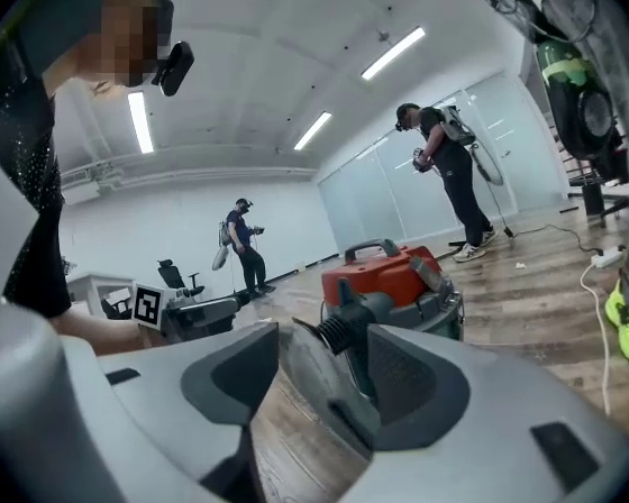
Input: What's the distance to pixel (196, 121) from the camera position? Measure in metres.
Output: 2.70
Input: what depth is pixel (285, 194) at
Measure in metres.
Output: 4.79
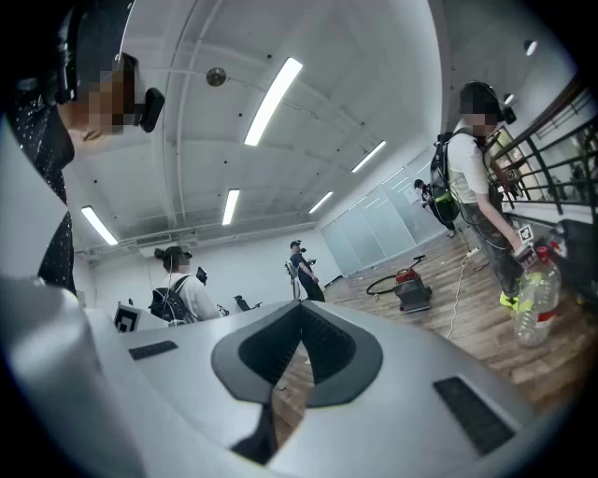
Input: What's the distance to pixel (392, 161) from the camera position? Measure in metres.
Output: 3.90
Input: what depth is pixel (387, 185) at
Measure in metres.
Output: 4.24
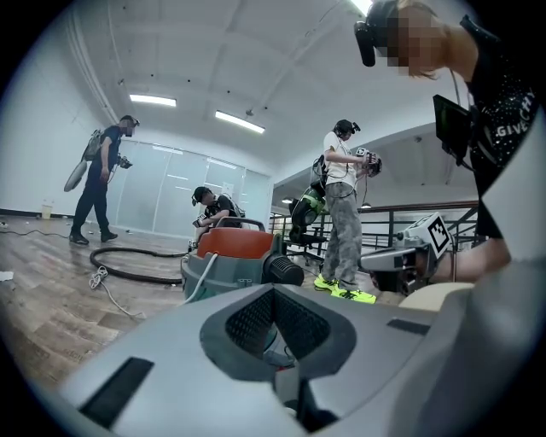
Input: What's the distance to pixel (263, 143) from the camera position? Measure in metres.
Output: 4.19
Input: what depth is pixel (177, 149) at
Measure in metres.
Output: 2.95
